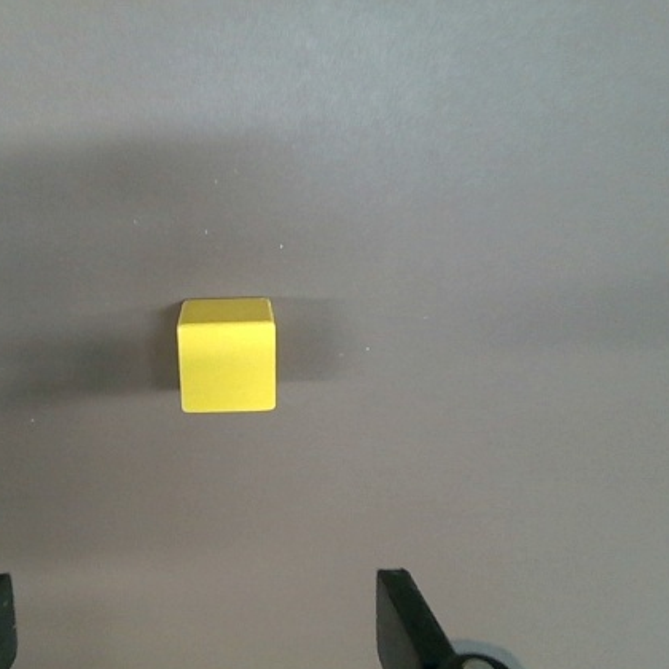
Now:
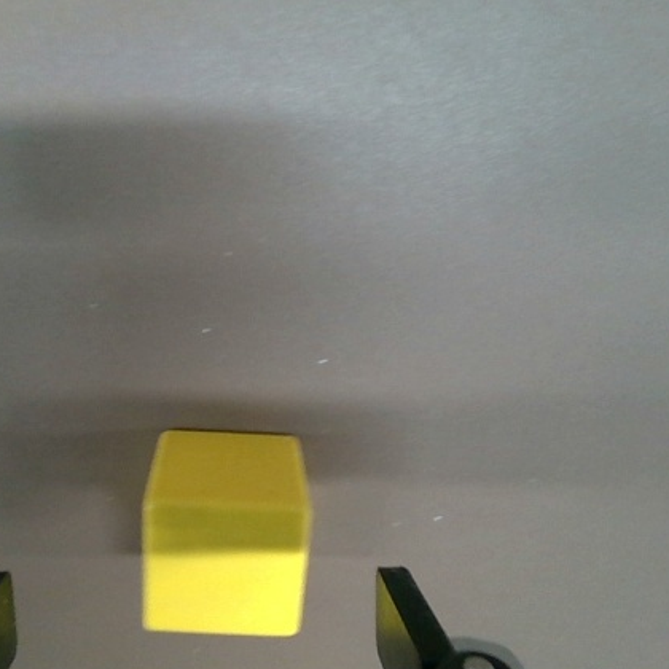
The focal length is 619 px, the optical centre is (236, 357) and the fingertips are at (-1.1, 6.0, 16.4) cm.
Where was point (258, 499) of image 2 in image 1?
[243, 321]
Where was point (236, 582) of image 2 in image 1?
[235, 374]
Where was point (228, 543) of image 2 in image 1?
[228, 348]
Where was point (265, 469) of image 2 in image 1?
[248, 307]
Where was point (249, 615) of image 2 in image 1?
[245, 397]
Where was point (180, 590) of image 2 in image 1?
[202, 382]
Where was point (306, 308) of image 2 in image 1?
[268, 212]
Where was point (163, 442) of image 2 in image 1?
[184, 304]
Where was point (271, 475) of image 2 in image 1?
[252, 309]
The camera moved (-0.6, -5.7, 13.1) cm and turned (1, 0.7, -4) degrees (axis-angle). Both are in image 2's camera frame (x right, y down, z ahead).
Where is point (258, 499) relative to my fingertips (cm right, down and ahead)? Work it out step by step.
Same point in image 1: (243, 321)
Lens distortion: small
Corrected for the turn = (243, 321) rotated by (-1, -0.7, 4) degrees = (238, 332)
Shift in y = 332 - 499 = -167 px
Pixels from centre = 332 - 357 = -25 px
Depth = (focal length * move down - pixels from centre * move ahead) / shift = (619 * (-5.7) - (-25) * 13.1) / (-167) = (-3528.3 - (-327.5)) / (-167) = -3200.8 / (-167) = 19.2 cm
Right of the camera = (x - centre x) * depth / focal length = (258 - 236) * 19.2 / 619 = 0.7 cm
Down from the camera = (y - centre y) * depth / focal length = (499 - 357) * 19.2 / 619 = 4.4 cm
Offset = (right, down, depth) - fingertips = (0.7, 4.4, 19.2) - (-1.1, 6.0, 16.4) = (1.8, -1.6, 2.8) cm
Would the fingertips close on that exact spot? no
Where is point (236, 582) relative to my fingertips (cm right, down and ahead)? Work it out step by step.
Same point in image 1: (235, 374)
Lens distortion: small
Corrected for the turn = (235, 374) rotated by (-1, -0.7, 4) degrees = (226, 384)
Shift in y = 384 - 582 = -198 px
Pixels from centre = 384 - 357 = 27 px
Depth = (focal length * move down - pixels from centre * move ahead) / shift = (619 * (-5.7) - 27 * 13.1) / (-198) = (-3528.3 - 353.7) / (-198) = -3882 / (-198) = 19.6 cm
Right of the camera = (x - centre x) * depth / focal length = (236 - 236) * 19.6 / 619 = 0.0 cm
Down from the camera = (y - centre y) * depth / focal length = (582 - 357) * 19.6 / 619 = 7.1 cm
Offset = (right, down, depth) - fingertips = (0.0, 7.1, 19.6) - (-1.1, 6.0, 16.4) = (1.1, 1.1, 3.2) cm
Would the fingertips close on that exact spot? no
